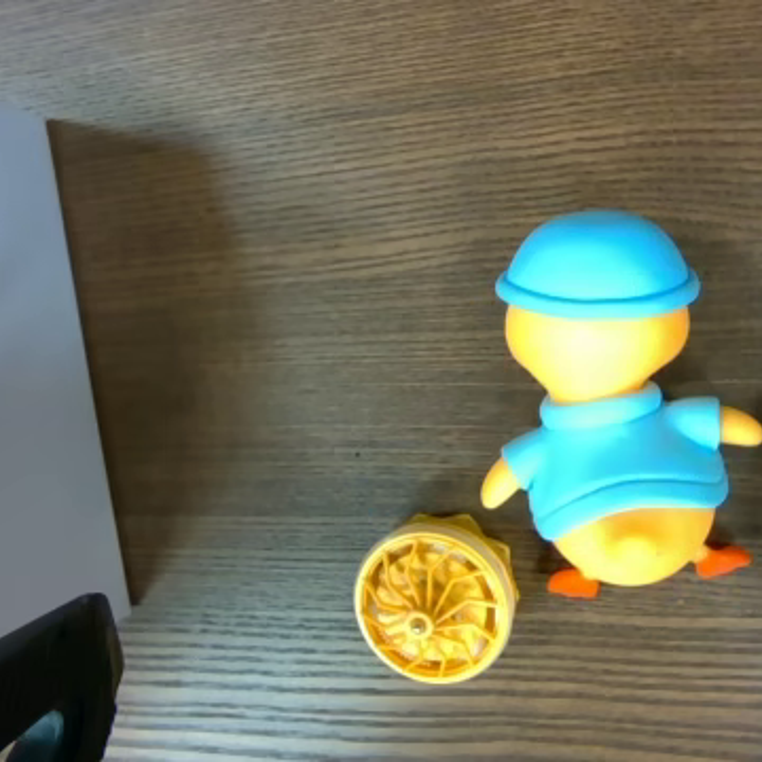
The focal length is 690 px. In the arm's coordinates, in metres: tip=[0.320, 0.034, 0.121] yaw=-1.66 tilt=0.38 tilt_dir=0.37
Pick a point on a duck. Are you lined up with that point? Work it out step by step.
Duck: pixel (619, 473)
Where the gripper would land: (528, 473)
Gap right in the picture: about 0.025 m
Gap up in the picture: about 0.003 m
Picture right, in the arm's axes = (cos(yaw), sin(yaw)) = (cos(-1.66), sin(-1.66)) = (-0.089, -0.996)
Picture up, in the arm's axes = (-sin(yaw), cos(yaw)) = (0.996, -0.089)
Move = gap right * picture right + gap up * picture up = 0.025 * (-0.089, -0.996) + 0.003 * (0.996, -0.089) = (0.001, -0.025) m
New position = tip + move = (0.320, 0.034) + (0.001, -0.025) = (0.321, 0.009) m
Length of the move = sqrt(0.001^2 + (-0.025)^2) = 0.025 m
Lined up (within 0.02 m)? 0.025 >= 0.02, so no
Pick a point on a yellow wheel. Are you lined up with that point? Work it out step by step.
Yellow wheel: pixel (434, 581)
Where the gripper would land: (528, 473)
Gap right in the picture: about -0.029 m
Gap up in the picture: about -0.038 m
Picture right, in the arm's axes = (cos(yaw), sin(yaw)) = (cos(-1.66), sin(-1.66)) = (-0.089, -0.996)
Picture up, in the arm's axes = (-sin(yaw), cos(yaw)) = (0.996, -0.089)
Move = gap right * picture right + gap up * picture up = -0.029 * (-0.089, -0.996) + (-0.038) * (0.996, -0.089) = (-0.035, 0.032) m
New position = tip + move = (0.320, 0.034) + (-0.035, 0.032) = (0.285, 0.066) m
Length of the move = sqrt((-0.035)^2 + 0.032^2) = 0.047 m
Lined up (within 0.02 m)? 0.047 >= 0.02, so no
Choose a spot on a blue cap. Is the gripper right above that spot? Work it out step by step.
Blue cap: pixel (600, 265)
Where the gripper would land: (528, 473)
Gap right in the picture: about 0.019 m
Gap up in the picture: about 0.056 m
Picture right, in the arm's axes = (cos(yaw), sin(yaw)) = (cos(-1.66), sin(-1.66)) = (-0.089, -0.996)
Picture up, in the arm's axes = (-sin(yaw), cos(yaw)) = (0.996, -0.089)
Move = gap right * picture right + gap up * picture up = 0.019 * (-0.089, -0.996) + 0.056 * (0.996, -0.089) = (0.054, -0.024) m
New position = tip + move = (0.320, 0.034) + (0.054, -0.024) = (0.374, 0.010) m
Length of the move = sqrt(0.054^2 + (-0.024)^2) = 0.059 m
Lined up (within 0.02 m)? 0.059 >= 0.02, so no
